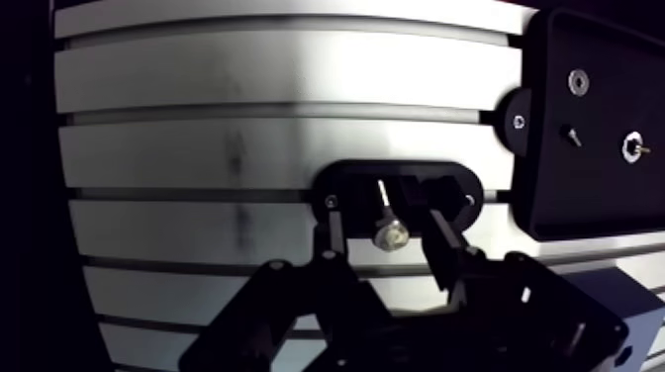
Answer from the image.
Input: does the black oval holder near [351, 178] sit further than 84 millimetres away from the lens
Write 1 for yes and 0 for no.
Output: 1
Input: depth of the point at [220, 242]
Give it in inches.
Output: approx. 8.9 inches
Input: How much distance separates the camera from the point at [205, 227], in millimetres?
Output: approx. 224 millimetres
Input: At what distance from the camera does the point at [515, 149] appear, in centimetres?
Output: approx. 20.7 centimetres
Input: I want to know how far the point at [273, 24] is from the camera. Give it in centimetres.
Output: approx. 20.1 centimetres
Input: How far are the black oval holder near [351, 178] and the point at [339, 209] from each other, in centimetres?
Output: approx. 1.8 centimetres
